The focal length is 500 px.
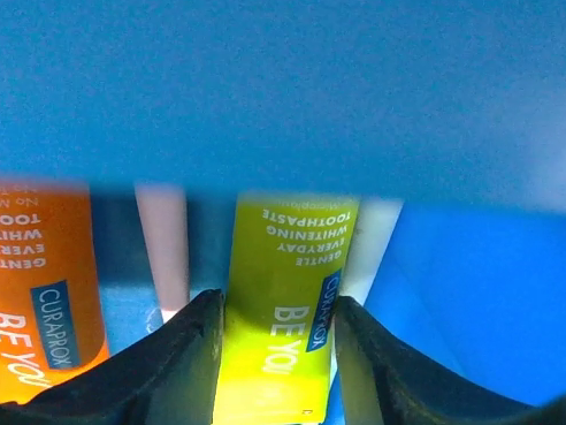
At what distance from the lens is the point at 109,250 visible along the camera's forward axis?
5.48 inches

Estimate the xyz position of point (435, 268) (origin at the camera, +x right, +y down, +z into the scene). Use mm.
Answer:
(40, 15, 130)

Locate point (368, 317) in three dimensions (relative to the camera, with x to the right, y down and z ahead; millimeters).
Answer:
(20, 25, 116)

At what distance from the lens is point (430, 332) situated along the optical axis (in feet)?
0.43

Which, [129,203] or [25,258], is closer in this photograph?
[25,258]

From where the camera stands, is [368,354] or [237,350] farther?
[237,350]

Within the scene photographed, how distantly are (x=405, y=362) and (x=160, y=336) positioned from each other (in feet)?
0.16

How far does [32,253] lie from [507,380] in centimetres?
10.6

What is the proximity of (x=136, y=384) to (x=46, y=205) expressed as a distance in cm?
4.6

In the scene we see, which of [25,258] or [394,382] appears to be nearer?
[394,382]

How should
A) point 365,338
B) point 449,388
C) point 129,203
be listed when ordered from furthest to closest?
point 129,203 → point 365,338 → point 449,388

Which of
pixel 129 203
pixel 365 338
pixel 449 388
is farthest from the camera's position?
pixel 129 203

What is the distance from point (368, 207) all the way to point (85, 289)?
3.02 inches

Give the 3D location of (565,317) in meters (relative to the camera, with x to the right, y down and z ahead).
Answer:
(0.054, 0.020, 0.092)

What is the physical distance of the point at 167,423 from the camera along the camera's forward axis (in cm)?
7.5

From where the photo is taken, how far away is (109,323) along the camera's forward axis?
0.15 m

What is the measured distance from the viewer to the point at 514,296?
0.10m

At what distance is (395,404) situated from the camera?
7.0 cm

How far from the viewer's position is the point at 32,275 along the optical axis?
0.11 m

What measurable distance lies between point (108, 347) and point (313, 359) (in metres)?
0.06

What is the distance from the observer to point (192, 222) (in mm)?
137

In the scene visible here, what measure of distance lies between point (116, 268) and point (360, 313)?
7.2 centimetres

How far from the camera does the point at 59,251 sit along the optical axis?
111mm
